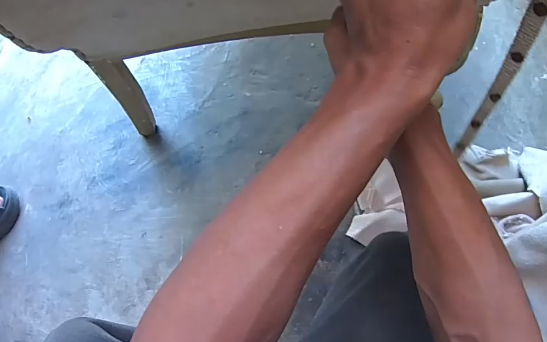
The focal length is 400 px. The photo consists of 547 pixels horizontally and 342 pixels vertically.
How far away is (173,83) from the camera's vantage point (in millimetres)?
925

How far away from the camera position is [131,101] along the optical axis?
743 millimetres

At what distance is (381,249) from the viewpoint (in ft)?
1.39

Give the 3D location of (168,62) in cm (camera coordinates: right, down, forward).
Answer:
(-25.7, -27.8, 95.3)

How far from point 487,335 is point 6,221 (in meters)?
0.98

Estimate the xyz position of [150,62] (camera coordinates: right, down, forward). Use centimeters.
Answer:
(-31.0, -28.6, 96.6)

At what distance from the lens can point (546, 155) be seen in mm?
682

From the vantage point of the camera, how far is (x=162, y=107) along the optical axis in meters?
0.90

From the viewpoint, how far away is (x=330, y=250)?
74.4cm

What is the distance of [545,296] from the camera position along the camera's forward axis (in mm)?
539

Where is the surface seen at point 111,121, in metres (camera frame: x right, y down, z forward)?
(-0.390, -0.131, 0.911)

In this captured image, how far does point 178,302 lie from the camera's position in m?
0.19

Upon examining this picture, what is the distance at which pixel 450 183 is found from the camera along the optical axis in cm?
26.1

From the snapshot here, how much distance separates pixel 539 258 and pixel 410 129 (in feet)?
1.53
